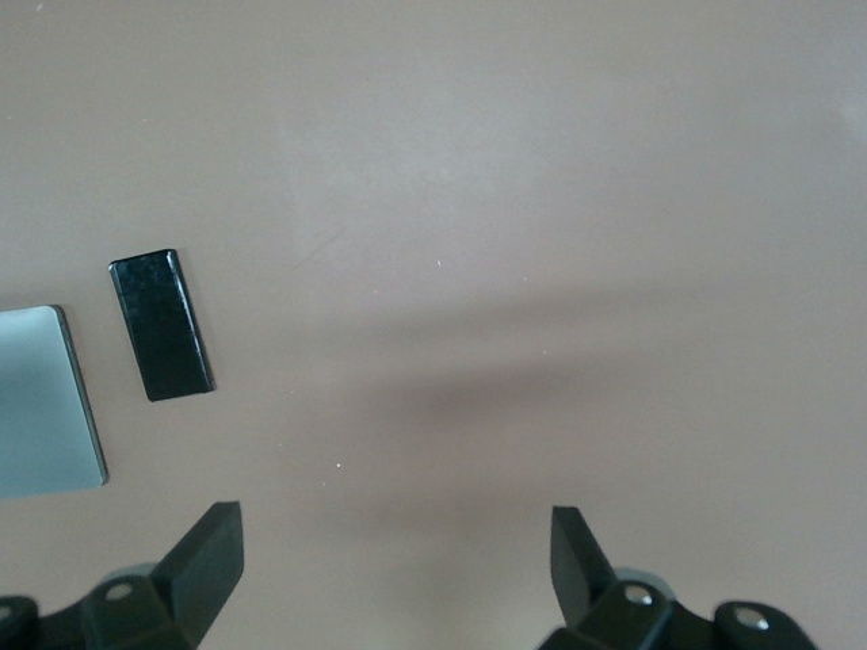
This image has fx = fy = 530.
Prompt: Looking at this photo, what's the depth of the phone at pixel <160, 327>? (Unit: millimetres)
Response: 559 mm

